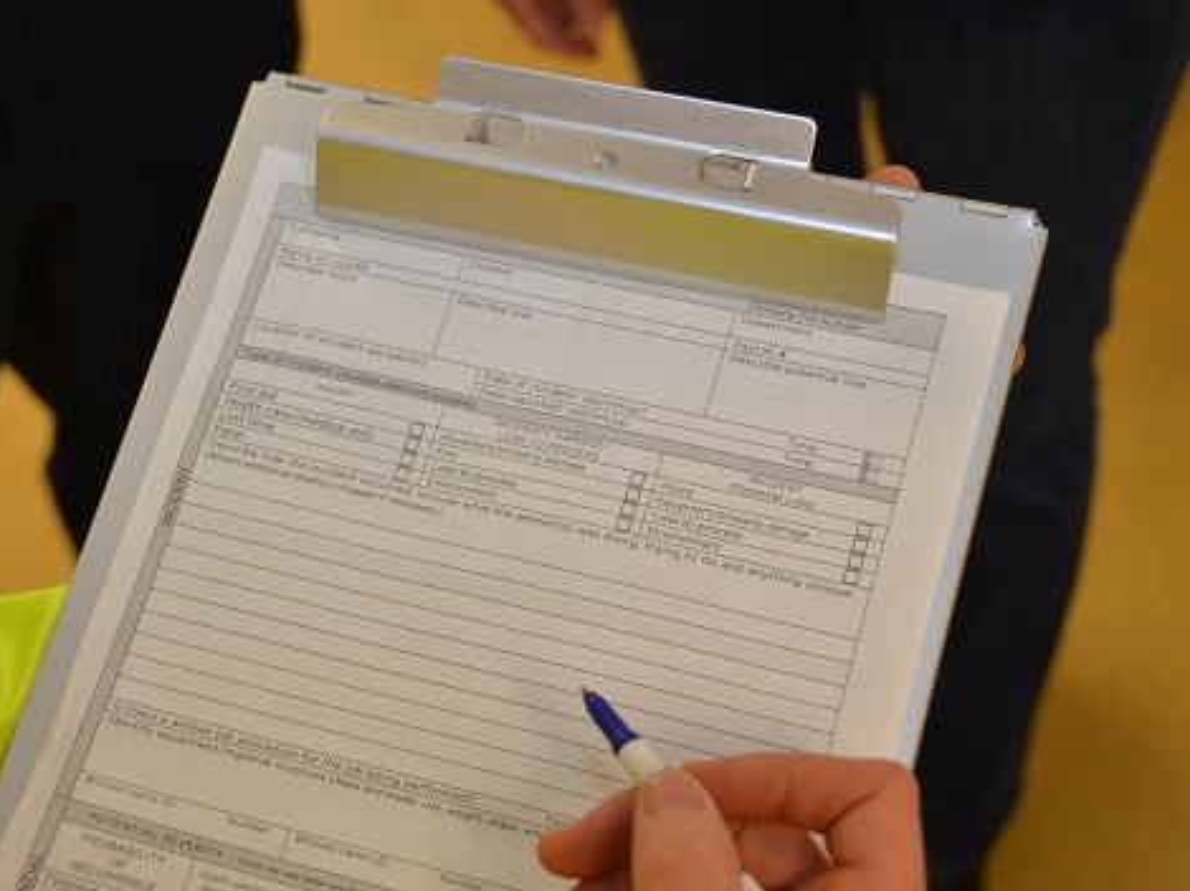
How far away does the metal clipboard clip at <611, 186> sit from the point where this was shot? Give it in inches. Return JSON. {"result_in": 31.9}
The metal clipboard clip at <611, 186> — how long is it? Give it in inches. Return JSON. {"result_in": 6.4}
